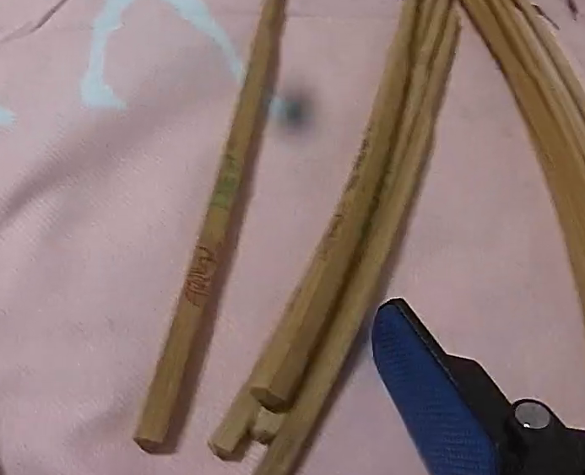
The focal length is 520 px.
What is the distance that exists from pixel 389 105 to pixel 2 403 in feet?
0.452

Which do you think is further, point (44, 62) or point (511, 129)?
point (511, 129)

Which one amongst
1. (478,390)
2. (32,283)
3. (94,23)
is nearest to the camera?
(478,390)

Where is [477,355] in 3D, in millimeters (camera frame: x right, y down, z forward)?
(48, 31, 125)

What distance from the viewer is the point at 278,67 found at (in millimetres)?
160

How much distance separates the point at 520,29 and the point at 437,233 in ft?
0.392

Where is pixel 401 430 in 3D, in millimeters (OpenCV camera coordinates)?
(27, 44, 113)

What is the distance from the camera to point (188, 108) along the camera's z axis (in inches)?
5.71

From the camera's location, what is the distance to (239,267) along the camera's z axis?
12.5 cm

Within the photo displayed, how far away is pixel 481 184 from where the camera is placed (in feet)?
0.502

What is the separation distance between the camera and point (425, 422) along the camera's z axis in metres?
0.098

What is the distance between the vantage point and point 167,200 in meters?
0.129

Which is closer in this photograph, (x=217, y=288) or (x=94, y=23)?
(x=217, y=288)

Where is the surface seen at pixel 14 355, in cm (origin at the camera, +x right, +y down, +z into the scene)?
(-6.0, 2.8, 10.1)

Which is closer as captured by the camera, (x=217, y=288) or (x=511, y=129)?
(x=217, y=288)

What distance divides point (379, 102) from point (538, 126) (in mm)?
62

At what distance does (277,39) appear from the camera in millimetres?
167

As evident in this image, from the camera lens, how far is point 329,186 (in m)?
0.141

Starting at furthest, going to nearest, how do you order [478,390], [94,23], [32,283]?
[94,23]
[32,283]
[478,390]

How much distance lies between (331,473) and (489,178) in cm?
9.8

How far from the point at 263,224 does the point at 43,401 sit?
6.8cm

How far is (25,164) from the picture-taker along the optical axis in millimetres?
125
